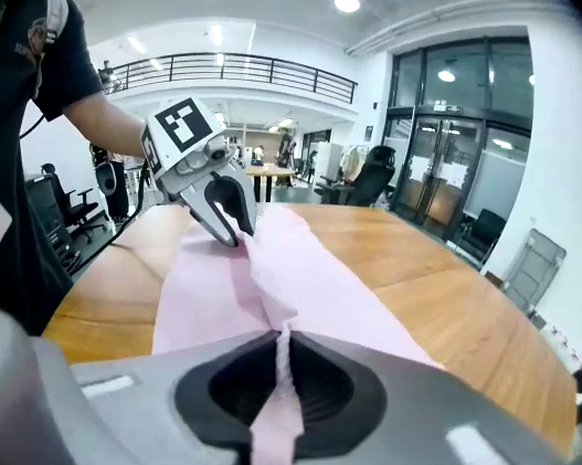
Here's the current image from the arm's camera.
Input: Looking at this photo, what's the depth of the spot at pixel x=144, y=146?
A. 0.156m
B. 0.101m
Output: A.
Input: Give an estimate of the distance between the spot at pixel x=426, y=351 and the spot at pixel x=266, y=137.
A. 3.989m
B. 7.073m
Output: B.
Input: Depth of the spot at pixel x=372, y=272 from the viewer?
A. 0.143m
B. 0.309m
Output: B.
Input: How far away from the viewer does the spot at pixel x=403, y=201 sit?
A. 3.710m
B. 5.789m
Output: A.
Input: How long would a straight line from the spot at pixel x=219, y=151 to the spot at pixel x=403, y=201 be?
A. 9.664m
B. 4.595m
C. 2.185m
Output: B.
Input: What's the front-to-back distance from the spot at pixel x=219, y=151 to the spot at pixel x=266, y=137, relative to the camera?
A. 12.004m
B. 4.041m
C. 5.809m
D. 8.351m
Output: C.
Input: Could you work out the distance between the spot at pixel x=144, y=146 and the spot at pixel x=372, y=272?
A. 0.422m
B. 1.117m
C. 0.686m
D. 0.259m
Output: A.
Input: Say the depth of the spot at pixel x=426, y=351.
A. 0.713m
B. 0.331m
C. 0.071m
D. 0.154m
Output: D.
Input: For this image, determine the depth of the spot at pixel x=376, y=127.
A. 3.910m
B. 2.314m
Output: A.
